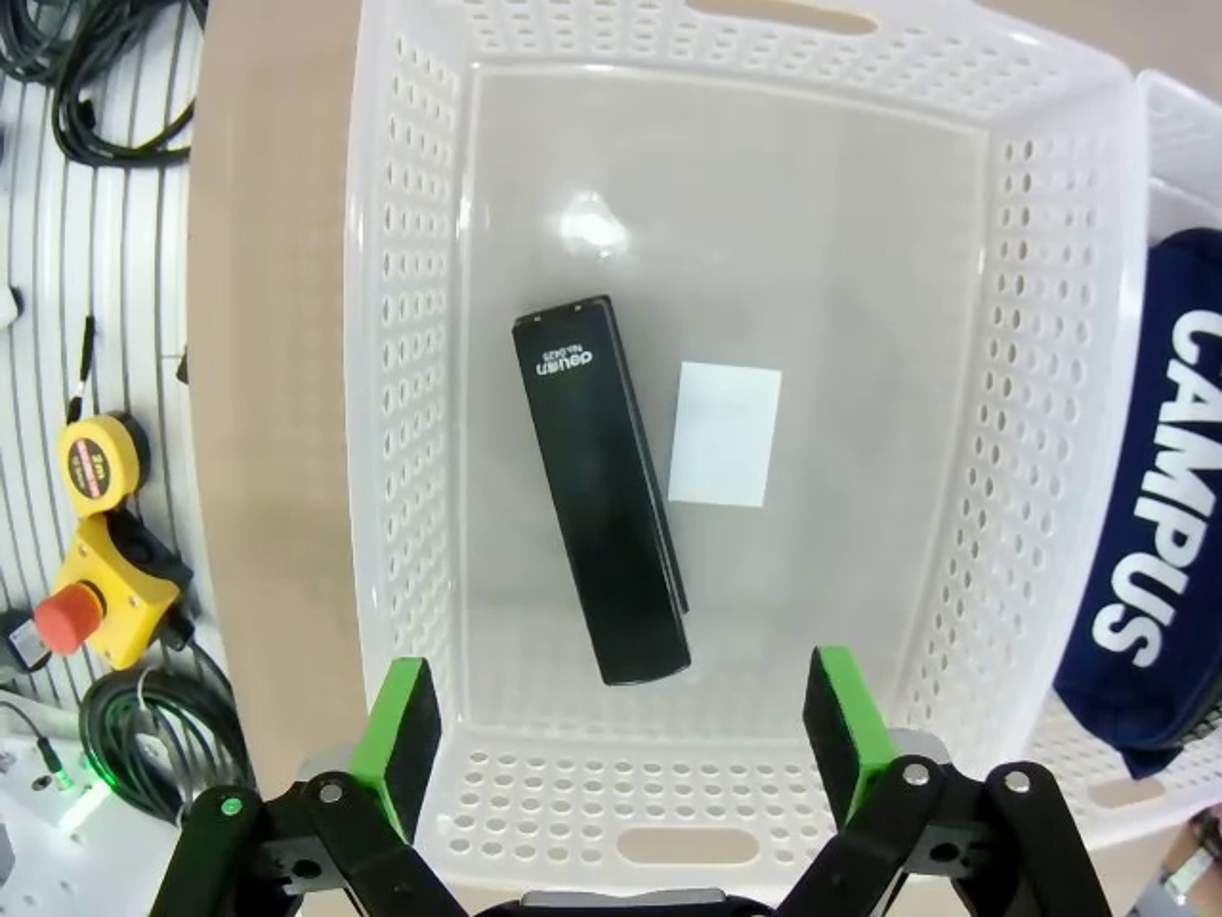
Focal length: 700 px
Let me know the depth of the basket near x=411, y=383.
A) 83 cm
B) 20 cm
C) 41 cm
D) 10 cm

B

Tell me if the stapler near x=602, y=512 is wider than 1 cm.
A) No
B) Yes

B

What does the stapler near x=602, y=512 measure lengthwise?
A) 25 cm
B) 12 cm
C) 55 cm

B

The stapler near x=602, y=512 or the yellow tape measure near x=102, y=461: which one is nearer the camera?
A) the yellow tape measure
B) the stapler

B

